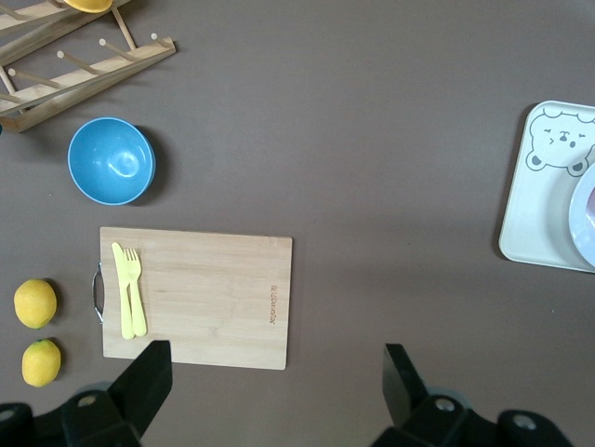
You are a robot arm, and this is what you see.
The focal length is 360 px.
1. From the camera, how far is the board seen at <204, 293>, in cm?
Roughly 62.1 centimetres from the viewpoint.
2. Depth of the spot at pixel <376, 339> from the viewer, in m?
0.639 metres from the camera.
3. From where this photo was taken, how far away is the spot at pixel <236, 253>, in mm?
The spot at pixel <236, 253> sits about 610 millimetres away.
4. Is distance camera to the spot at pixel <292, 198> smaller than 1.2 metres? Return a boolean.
True
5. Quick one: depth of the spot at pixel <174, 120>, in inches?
Approximately 23.4 inches.
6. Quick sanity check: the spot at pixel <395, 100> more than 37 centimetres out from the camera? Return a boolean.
True
